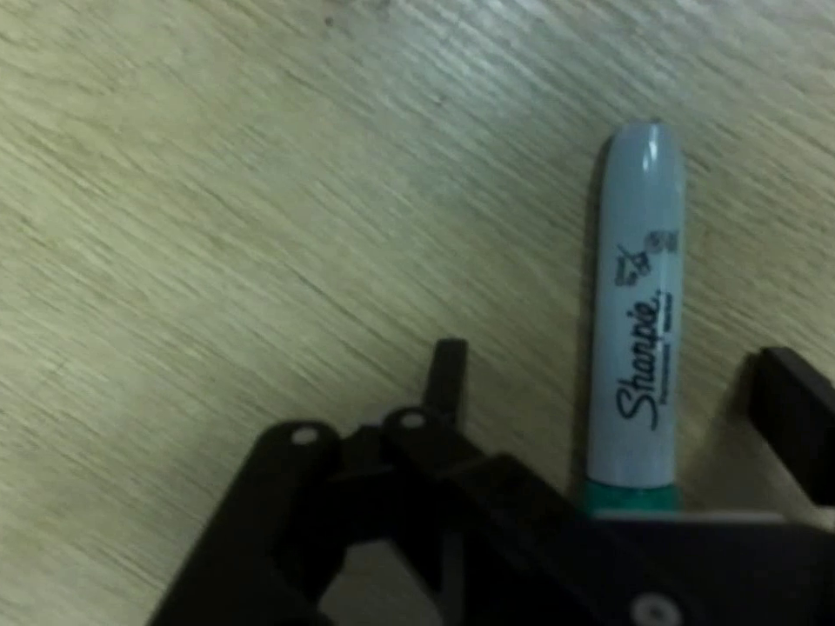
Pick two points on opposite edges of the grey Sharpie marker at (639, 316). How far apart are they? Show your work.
Real span: about 2.1 cm
Edges: (592, 315), (680, 317)
Span in the image = sqrt((680 - 592)^2 + (317 - 315)^2) = 88 px
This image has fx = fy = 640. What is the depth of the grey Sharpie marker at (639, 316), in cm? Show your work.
Distance from the camera = focal length * real span / span in the image = 640 * 2.1 / 88 = 15.3 cm
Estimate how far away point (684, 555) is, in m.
0.089
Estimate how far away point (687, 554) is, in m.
0.089
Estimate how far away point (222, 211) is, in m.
0.162
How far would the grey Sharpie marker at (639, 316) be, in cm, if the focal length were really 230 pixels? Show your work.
Distance from the camera = focal length * real span / span in the image = 230 * 2.1 / 88 = 5.5 cm
